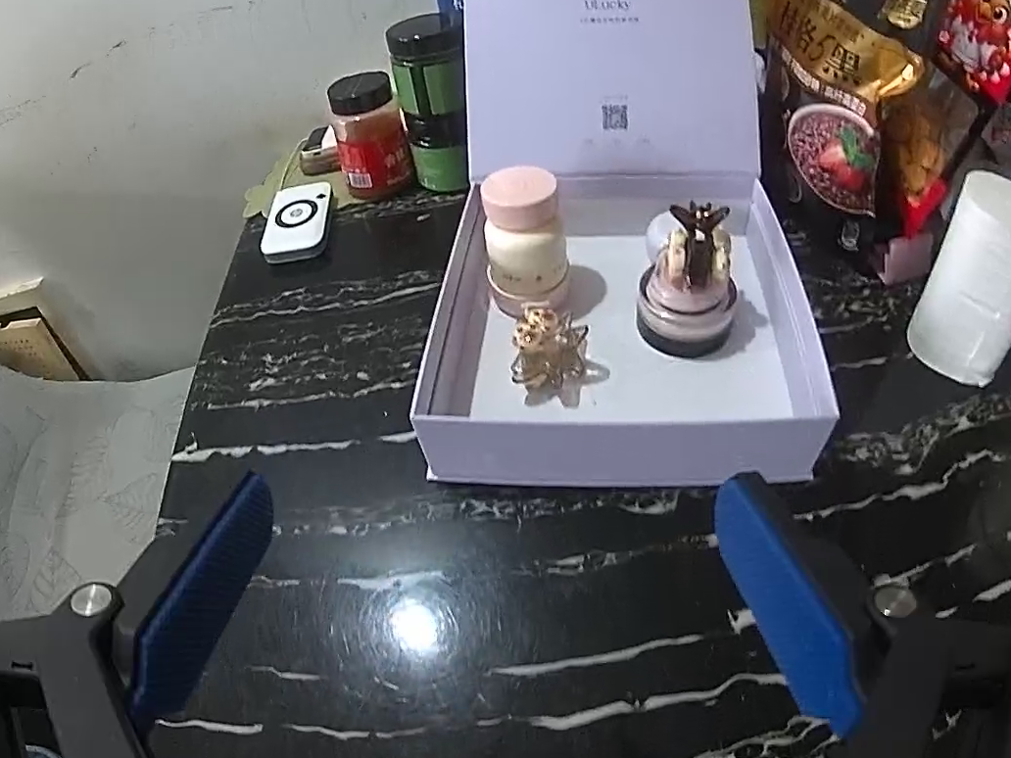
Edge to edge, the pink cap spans 47 mm.
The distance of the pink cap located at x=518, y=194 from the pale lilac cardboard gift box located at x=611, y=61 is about 142 mm.
